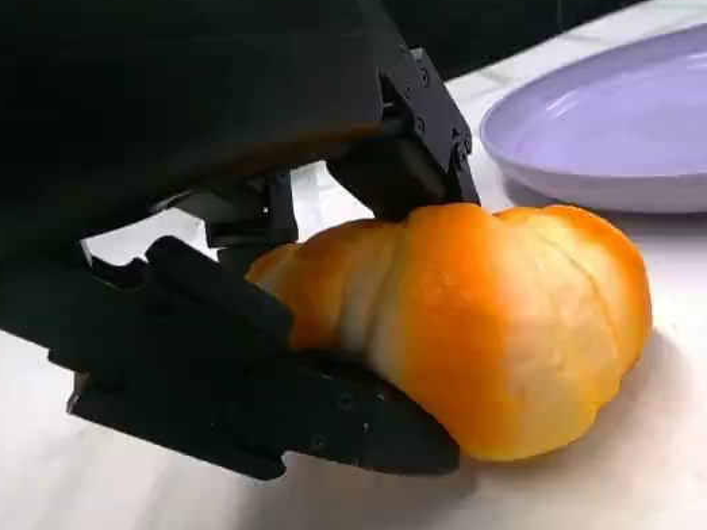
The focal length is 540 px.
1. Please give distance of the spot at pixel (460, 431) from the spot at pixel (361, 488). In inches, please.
1.7 inches
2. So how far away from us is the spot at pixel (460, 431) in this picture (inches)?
4.2 inches
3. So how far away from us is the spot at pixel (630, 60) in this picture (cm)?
29.2 centimeters
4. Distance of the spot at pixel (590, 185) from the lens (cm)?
18.6 centimeters
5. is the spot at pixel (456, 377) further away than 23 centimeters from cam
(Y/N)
N
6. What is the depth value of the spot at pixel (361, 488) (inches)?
5.5 inches
